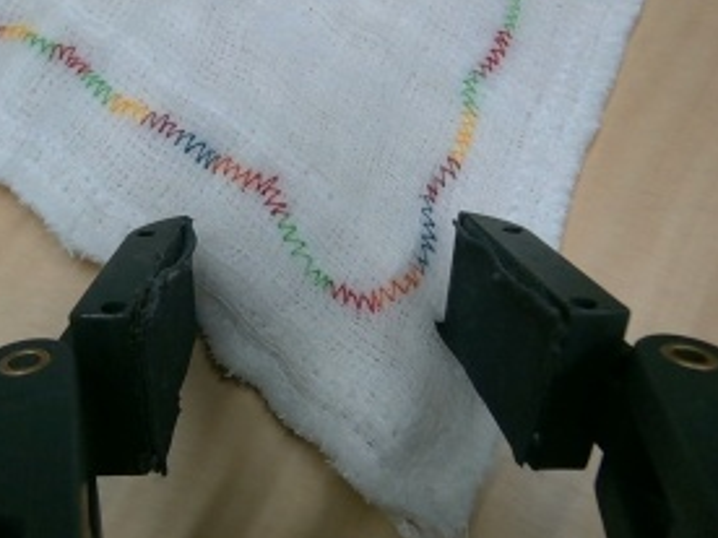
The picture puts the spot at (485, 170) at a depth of 12.5 cm.
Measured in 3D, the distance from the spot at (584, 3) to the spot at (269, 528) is 13.9 cm.
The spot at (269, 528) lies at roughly 9.3 cm from the camera.
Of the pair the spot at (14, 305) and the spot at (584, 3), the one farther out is the spot at (584, 3).
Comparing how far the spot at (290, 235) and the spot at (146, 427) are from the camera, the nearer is the spot at (146, 427).
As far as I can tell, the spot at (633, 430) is 7.2 cm from the camera.
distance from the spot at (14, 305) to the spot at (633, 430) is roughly 10.3 cm
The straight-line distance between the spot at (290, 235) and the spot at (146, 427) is 5.0 cm.
